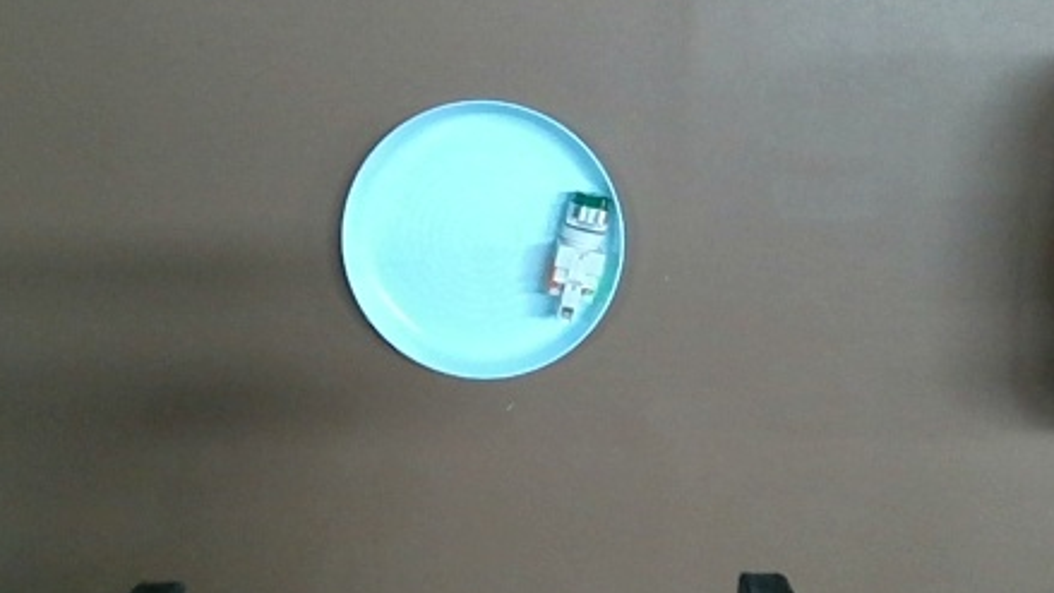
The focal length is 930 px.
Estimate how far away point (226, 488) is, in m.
0.665
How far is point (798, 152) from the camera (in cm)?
61.0
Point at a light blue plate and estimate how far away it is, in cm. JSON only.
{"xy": [457, 200], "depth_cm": 61.9}
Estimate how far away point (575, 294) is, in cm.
59.5
